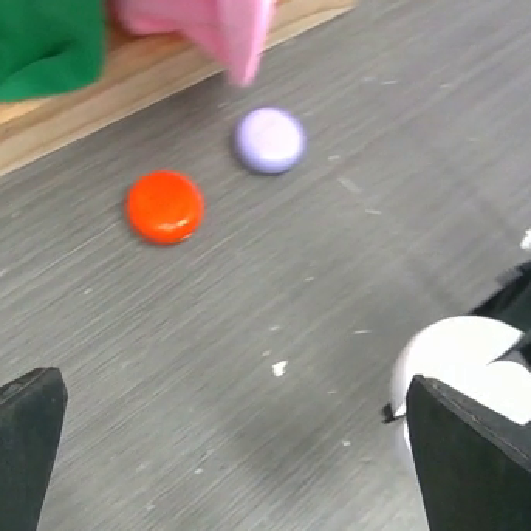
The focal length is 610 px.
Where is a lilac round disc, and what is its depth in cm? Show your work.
Position in the image: (270, 141)
Edges: (236, 141), (305, 141)
Apparent span = 305 - 236 = 69 px
Actual span: about 5.0 cm
Distance = focal length * actual span / apparent span = 610 * 5.0 / 69 = 44.2 cm
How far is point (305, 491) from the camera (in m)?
0.366
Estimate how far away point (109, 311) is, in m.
0.380
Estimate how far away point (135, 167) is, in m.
0.418
